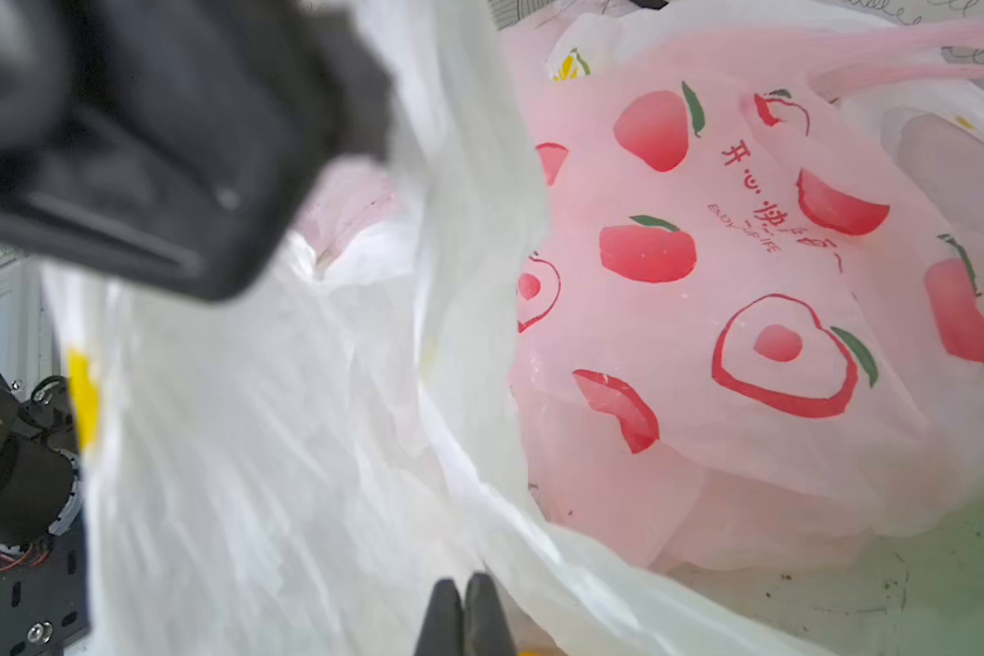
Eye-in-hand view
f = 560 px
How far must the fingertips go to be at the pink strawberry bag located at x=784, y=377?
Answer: 235 millimetres in a straight line.
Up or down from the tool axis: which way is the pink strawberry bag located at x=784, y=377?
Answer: You'd move down.
